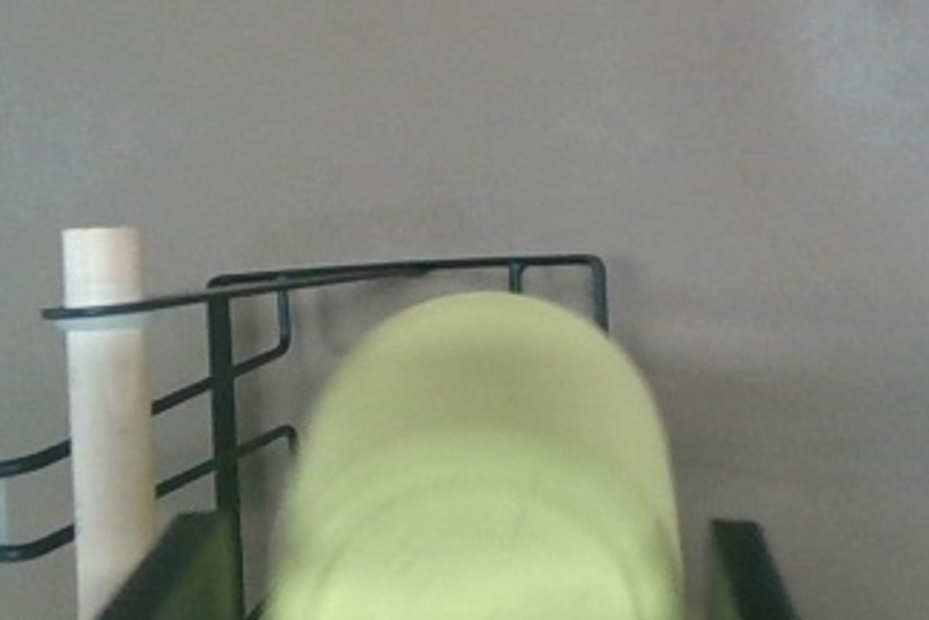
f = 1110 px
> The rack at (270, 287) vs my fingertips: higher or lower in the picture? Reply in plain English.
The rack at (270, 287) is higher in the picture.
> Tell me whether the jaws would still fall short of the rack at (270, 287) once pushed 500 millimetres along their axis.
No
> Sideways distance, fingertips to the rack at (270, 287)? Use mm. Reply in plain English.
The lateral move that lines the hand up with the rack at (270, 287) is 76 millimetres left.
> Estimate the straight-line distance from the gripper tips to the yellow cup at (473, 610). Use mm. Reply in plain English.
Measured from the fingertips, the yellow cup at (473, 610) is 27 millimetres away.
